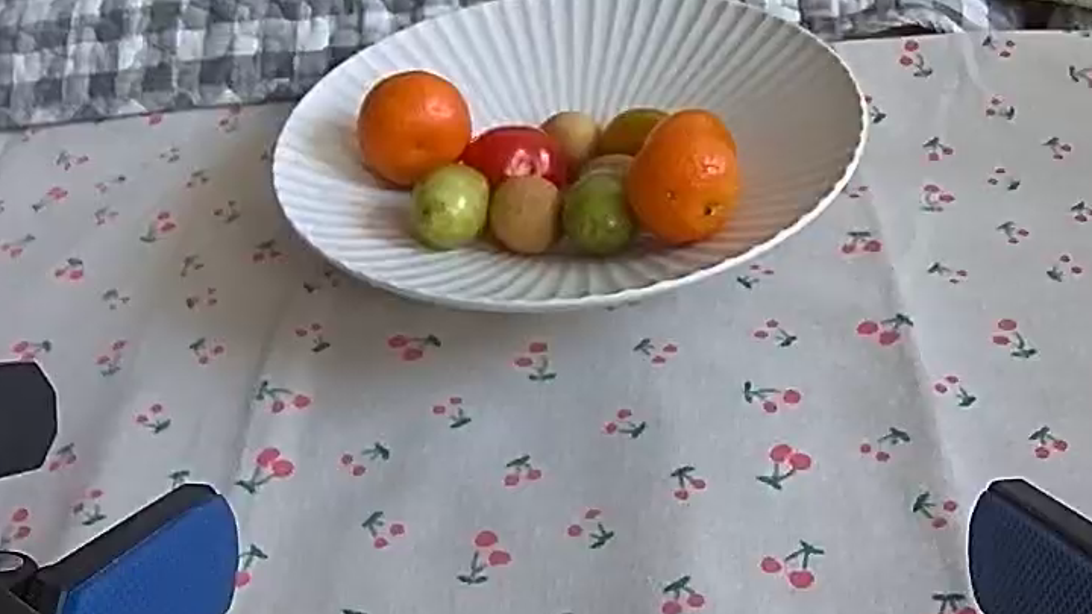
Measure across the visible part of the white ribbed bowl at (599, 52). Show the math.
Physical size: about 21.3 cm
Edges: (274, 174), (865, 124)
Size in the image = sqrt((865 - 274)^2 + (174 - 124)^2) = 593 px
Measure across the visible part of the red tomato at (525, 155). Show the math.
Physical size: about 3.7 cm
Edges: (465, 153), (565, 157)
Size in the image = sqrt((565 - 465)^2 + (157 - 153)^2) = 100 px
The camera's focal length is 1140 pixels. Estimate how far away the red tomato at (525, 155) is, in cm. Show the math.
Distance = focal length * physical size / size in the image = 1140 * 3.7 / 100 = 42.2 cm
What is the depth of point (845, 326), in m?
0.369
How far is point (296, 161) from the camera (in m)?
0.407
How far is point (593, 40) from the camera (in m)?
0.486
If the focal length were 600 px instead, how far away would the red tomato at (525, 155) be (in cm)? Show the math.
Distance = focal length * physical size / size in the image = 600 * 3.7 / 100 = 22.2 cm
